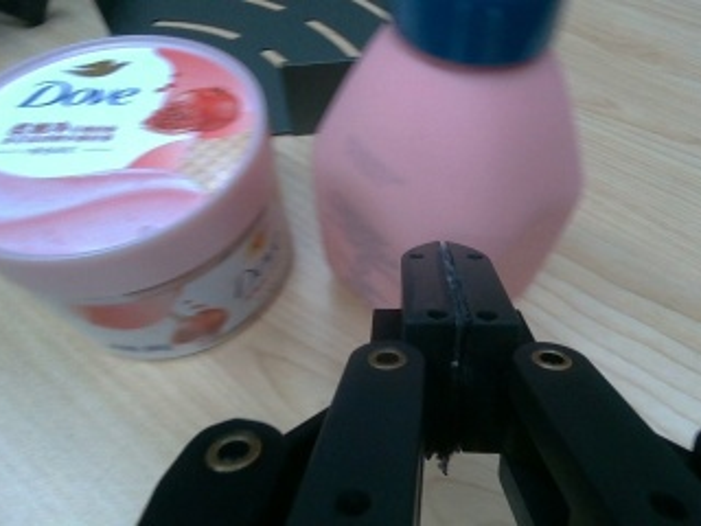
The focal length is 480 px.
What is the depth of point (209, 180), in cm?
13.3
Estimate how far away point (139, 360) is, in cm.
17.6
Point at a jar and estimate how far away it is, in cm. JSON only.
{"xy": [110, 187], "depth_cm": 12.9}
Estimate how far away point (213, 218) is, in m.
0.133
